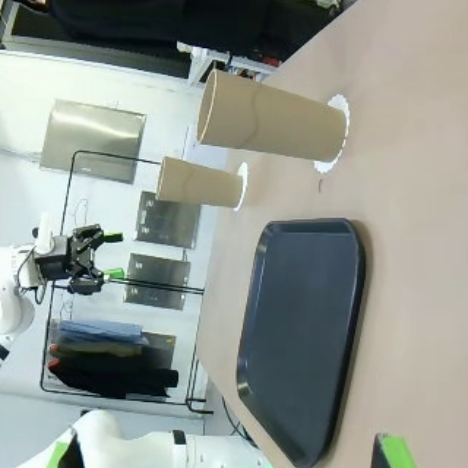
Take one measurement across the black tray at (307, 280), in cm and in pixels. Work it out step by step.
Actual size: about 26.3 cm
Opposite edges: (279, 446), (318, 220)
Apparent size = sqrt((318 - 279)^2 + (446 - 220)^2) = 229 px
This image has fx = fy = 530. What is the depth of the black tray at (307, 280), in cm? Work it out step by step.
Distance from the camera = focal length * actual size / apparent size = 530 * 26.3 / 229 = 60.9 cm
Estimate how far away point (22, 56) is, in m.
4.057
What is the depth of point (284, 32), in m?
2.274
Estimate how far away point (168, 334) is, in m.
4.411
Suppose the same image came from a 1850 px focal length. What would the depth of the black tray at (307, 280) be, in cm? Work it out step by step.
Distance from the camera = focal length * actual size / apparent size = 1850 * 26.3 / 229 = 212.5 cm
